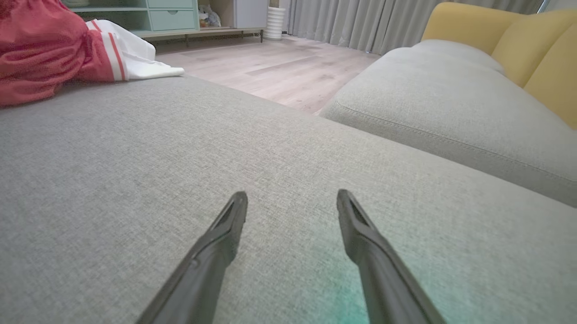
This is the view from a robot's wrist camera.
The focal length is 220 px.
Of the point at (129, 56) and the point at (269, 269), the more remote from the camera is the point at (129, 56).
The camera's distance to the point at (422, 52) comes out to 92.9 centimeters.
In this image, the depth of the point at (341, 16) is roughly 305.5 centimeters.
